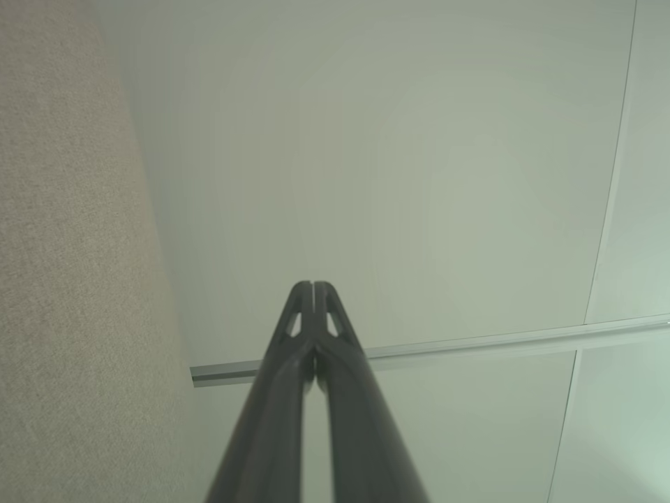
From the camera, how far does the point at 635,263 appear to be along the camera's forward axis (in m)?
0.801

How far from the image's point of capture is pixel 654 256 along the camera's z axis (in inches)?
31.49

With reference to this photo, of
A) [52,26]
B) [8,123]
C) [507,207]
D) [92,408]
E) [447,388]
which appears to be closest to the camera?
[8,123]

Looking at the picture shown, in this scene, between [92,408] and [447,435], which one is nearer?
[92,408]

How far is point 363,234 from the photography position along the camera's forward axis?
0.729 metres

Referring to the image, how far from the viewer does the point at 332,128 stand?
662mm

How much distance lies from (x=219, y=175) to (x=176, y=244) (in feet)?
0.543

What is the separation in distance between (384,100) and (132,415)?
0.620 m

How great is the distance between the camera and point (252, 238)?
2.312 feet

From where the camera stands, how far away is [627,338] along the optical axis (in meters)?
0.876

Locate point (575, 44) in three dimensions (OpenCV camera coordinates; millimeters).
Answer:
(439, -379, 637)

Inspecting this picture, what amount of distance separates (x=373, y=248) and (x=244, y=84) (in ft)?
1.324

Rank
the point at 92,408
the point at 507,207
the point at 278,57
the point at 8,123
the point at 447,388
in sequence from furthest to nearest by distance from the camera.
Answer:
the point at 447,388
the point at 507,207
the point at 278,57
the point at 92,408
the point at 8,123

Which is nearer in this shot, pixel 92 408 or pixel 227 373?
pixel 92 408

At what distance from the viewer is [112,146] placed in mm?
323

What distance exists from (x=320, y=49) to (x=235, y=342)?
0.620 metres

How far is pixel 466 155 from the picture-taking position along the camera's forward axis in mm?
687

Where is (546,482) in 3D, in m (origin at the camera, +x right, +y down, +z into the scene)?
(0.656, 0.713, 1.023)

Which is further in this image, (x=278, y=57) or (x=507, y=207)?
(x=507, y=207)

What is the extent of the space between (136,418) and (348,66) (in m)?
0.624

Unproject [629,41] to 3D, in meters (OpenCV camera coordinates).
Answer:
(0.553, -0.395, 0.647)

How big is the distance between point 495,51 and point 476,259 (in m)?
0.401

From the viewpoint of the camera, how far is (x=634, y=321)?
85.0cm
